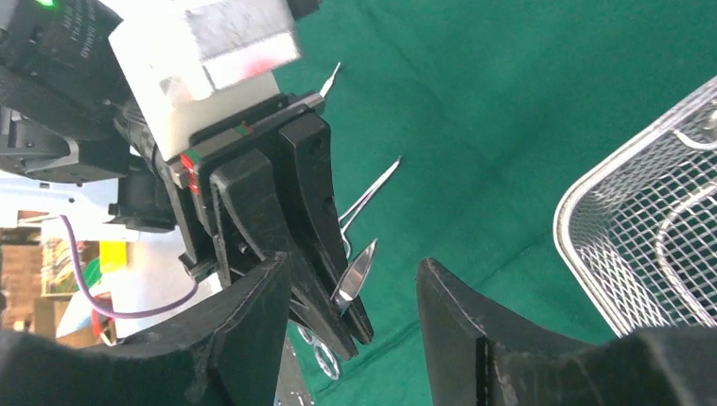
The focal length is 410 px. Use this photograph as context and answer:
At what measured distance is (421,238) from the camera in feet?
1.078

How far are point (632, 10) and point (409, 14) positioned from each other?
0.581 ft

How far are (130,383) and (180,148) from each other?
0.433ft

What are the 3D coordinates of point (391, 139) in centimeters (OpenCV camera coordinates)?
(2.9, -5.5, 36.2)

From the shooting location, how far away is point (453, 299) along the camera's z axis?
98 millimetres

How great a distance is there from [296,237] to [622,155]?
150mm

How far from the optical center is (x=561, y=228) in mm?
187

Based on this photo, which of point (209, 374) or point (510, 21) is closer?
point (209, 374)

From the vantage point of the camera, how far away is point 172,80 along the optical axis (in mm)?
133

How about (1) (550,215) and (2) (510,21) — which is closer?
(1) (550,215)

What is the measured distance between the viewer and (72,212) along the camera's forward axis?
0.424 metres

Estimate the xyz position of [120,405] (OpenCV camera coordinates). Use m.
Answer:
(-0.028, 0.024, 0.048)

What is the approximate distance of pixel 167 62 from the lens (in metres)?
0.128

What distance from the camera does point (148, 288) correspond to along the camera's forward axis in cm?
77.5

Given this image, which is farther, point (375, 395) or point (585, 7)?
point (375, 395)

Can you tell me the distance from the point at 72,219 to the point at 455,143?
15.64 inches

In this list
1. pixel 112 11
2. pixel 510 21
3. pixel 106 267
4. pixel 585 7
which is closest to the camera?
pixel 112 11

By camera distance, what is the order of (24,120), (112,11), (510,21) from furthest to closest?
(510,21) → (24,120) → (112,11)

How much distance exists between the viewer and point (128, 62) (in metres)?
0.140

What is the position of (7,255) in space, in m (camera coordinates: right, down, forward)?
(-2.848, 0.430, 3.278)

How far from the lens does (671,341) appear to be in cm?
3.4

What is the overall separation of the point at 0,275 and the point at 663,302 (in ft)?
13.944

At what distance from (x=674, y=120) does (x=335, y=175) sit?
0.291 meters
